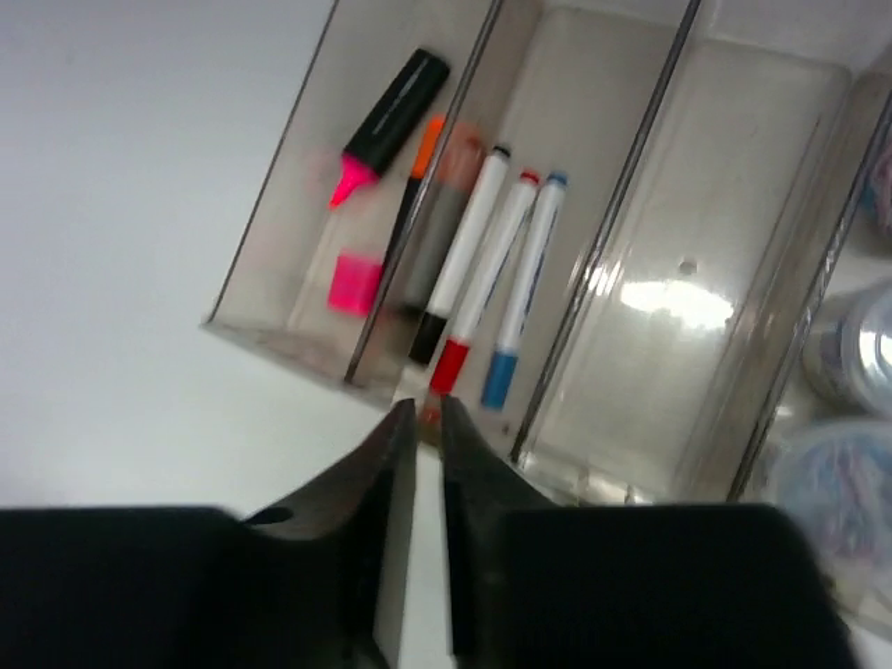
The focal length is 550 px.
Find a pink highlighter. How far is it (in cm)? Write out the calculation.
Position in the image: (367, 156)
Opposite edges: (332, 208), (435, 56)
Size in pixels = √((435 - 332)² + (208 - 56)²) = 184 px
Actual size ≈ 9.7 cm
Distance = focal length × actual size / size in pixels = 550 × 9.7 / 184 = 29.0 cm
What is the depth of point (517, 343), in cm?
27.7
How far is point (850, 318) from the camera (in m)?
0.203
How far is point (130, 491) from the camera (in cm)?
33.7
